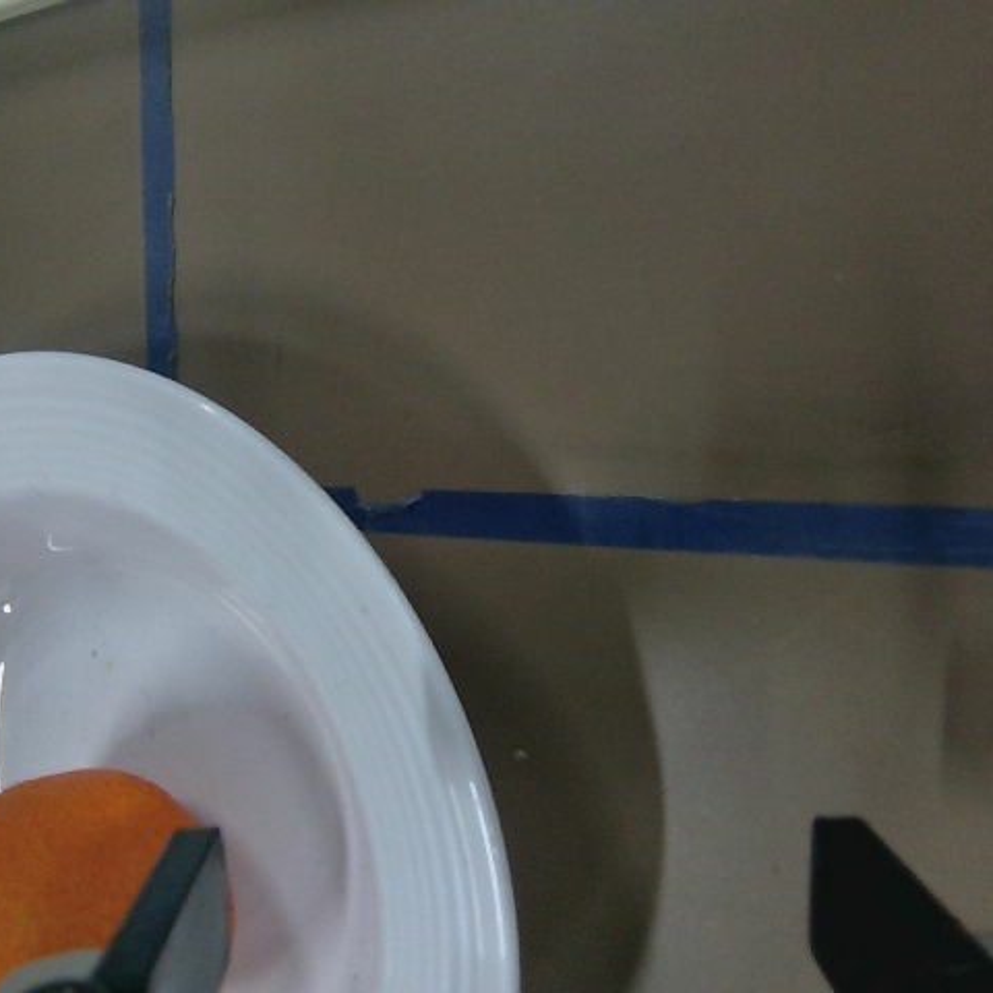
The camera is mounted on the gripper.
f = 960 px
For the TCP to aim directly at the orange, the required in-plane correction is 0.09 meters to the left and 0.01 meters down.
